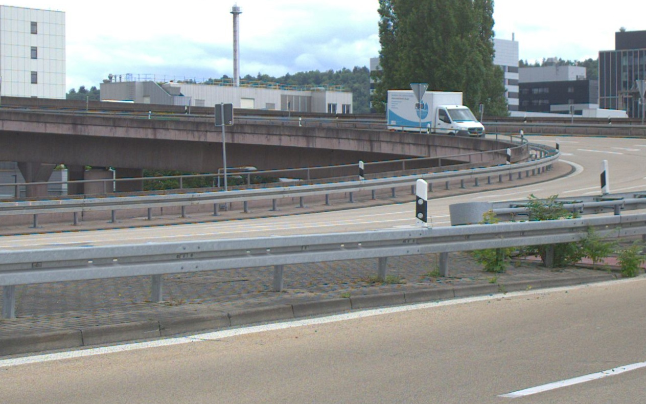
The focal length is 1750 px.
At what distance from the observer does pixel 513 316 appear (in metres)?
17.6

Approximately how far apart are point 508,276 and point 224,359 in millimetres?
8173

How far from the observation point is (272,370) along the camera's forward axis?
13331 mm

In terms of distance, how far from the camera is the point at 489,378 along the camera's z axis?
13.1 meters

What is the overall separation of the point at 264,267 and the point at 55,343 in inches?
144

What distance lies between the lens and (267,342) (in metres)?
15.3

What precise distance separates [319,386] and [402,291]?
21.5 feet

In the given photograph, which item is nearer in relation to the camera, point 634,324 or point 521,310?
point 634,324

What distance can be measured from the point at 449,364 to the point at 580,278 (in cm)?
855

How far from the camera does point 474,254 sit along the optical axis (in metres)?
24.6

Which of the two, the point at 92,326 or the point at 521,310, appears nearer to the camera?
the point at 92,326

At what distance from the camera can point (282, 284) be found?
19616 millimetres

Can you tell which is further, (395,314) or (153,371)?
(395,314)

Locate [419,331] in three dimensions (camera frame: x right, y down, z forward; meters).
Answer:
(0.89, 1.18, 16.22)

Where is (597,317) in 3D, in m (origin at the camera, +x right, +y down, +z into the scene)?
(2.74, 1.15, 17.57)

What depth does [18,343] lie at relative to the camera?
14.1 metres

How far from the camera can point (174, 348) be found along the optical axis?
48.4ft

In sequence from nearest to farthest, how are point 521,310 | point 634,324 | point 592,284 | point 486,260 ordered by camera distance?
point 634,324, point 521,310, point 592,284, point 486,260

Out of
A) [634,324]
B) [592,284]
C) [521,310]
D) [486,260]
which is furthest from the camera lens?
[486,260]

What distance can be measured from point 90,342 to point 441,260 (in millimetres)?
9578

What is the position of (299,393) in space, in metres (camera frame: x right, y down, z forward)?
(-0.16, 1.31, 12.07)

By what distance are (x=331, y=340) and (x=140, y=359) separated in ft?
6.99

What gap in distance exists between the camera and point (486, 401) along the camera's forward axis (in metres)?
11.9
